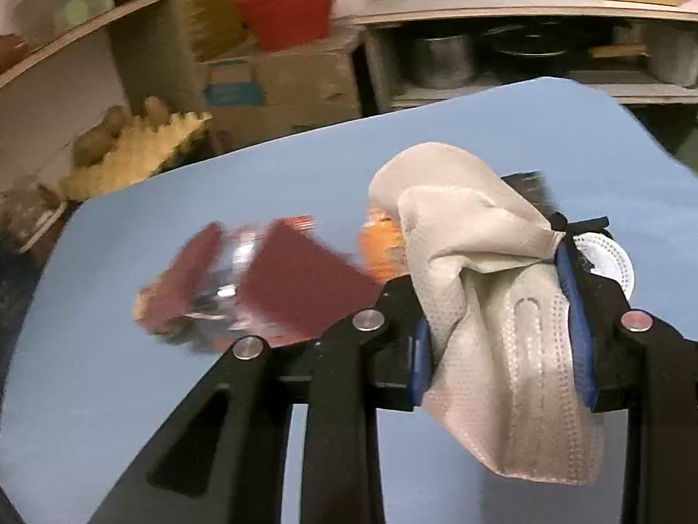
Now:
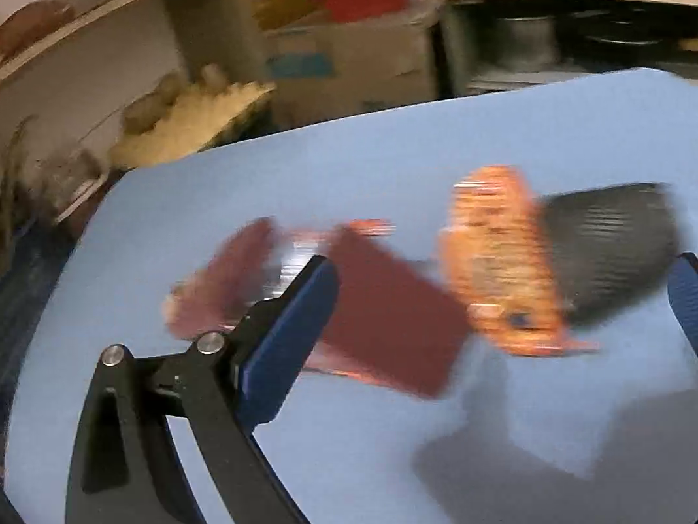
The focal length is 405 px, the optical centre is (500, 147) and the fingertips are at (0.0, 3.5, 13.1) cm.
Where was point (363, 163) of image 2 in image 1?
[293, 175]
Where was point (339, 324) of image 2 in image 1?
[279, 303]
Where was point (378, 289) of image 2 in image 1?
[308, 269]
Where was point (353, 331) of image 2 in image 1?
[290, 304]
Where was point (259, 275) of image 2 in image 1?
[215, 268]
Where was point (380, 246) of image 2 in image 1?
[308, 237]
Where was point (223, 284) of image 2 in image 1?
[186, 280]
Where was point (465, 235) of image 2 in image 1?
[382, 229]
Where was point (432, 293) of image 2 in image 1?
[356, 276]
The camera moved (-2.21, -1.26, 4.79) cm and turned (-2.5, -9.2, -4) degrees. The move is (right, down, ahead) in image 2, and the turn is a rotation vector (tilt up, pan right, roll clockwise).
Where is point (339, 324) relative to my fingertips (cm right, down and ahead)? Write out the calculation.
Match in image 1: (279, 303)
Lens distortion: large, but it has little effect on this depth
Corrected for the turn = (279, 303) rotated by (2.5, 9.2, 4) degrees = (351, 261)
Parallax in y = 261 - 324 = -63 px
Pixels from centre = 261 - 147 = 114 px
Depth = (focal length · move down - pixels from centre · move ahead) / parallax = (405 · (-1.26) - 114 · 4.79) / (-63) = (-510.3 - 546.06) / (-63) = -1056.36 / (-63) = 16.8 cm
Right of the camera ≈ -7.7 cm
Down from the camera ≈ 8.4 cm
From the fingertips = (right, down, depth) - fingertips = (-7.7, 8.4, 16.8) - (0.0, 3.5, 13.1) = (-7.7, 4.9, 3.7) cm
Would closing now pinch that exact spot? no
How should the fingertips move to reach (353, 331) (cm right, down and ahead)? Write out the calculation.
Match in image 1: (290, 304)
Lens distortion: large, but it has little effect on this depth
Corrected for the turn = (290, 304) rotated by (2.5, 9.2, 4) degrees = (360, 263)
Parallax in y = 263 - 331 = -68 px
Pixels from centre = 263 - 147 = 116 px
Depth = (focal length · move down - pixels from centre · move ahead) / parallax = (405 · (-1.26) - 116 · 4.79) / (-68) = (-510.3 - 555.64) / (-68) = -1065.94 / (-68) = 15.7 cm
Right of the camera ≈ -6.5 cm
Down from the camera ≈ 8.1 cm
From the fingertips = (right, down, depth) - fingertips = (-6.5, 8.1, 15.7) - (0.0, 3.5, 13.1) = (-6.5, 4.6, 2.6) cm
Would closing now pinch that exact spot? no
